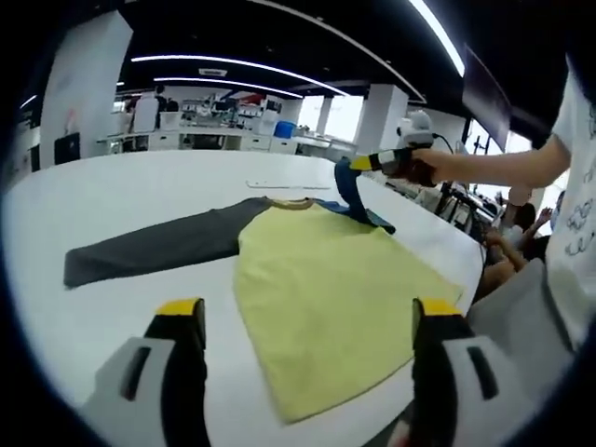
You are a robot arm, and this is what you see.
Input: The spot at (x=239, y=189) is further than the spot at (x=240, y=347) by how much?
Output: Approximately 364 millimeters.
Input: Estimate how far from the lens the spot at (x=238, y=265) is.
Output: Approximately 254 millimeters.
Input: camera to the spot at (x=394, y=346) distance pls
Output: Approximately 179 millimeters.
